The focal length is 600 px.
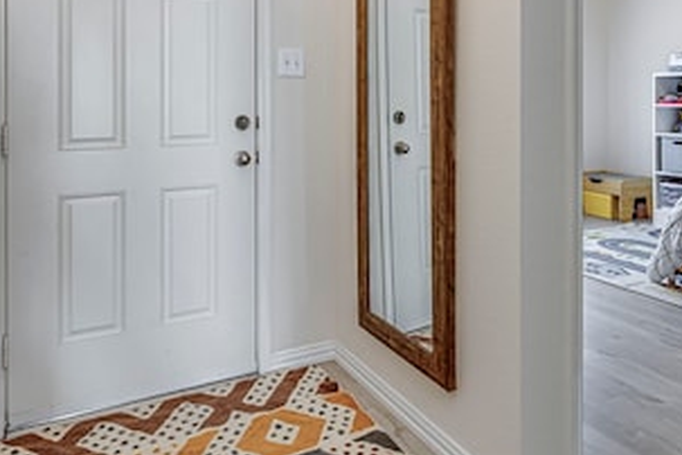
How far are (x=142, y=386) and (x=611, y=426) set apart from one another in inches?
69.4

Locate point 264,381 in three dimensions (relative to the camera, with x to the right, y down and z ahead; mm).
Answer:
(-307, 609, 2644)

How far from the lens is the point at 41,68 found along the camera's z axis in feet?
6.99

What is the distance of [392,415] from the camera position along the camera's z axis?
2370mm

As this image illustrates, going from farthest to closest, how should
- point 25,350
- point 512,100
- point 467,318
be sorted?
1. point 25,350
2. point 467,318
3. point 512,100

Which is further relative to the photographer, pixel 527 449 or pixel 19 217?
pixel 19 217

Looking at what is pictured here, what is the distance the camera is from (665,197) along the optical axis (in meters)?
6.11

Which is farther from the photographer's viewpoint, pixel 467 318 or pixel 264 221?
pixel 264 221

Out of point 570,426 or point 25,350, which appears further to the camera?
point 25,350

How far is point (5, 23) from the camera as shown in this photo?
2.05 m

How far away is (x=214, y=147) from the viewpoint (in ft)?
8.09

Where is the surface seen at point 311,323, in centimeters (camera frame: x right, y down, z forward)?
(-12, 40, 279)

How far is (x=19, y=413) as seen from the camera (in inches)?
91.3

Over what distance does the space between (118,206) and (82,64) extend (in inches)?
21.5

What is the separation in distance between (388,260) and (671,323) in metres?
1.84

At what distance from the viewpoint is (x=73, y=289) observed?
2322 millimetres

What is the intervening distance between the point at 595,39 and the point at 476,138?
6154 millimetres

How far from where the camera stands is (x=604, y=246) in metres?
5.04

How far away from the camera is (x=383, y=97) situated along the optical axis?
229cm

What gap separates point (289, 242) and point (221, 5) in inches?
40.9

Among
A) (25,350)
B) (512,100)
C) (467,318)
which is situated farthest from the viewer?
(25,350)

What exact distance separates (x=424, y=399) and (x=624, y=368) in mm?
1107

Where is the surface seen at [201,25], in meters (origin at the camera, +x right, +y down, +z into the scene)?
(-0.56, -0.82, 2.34)
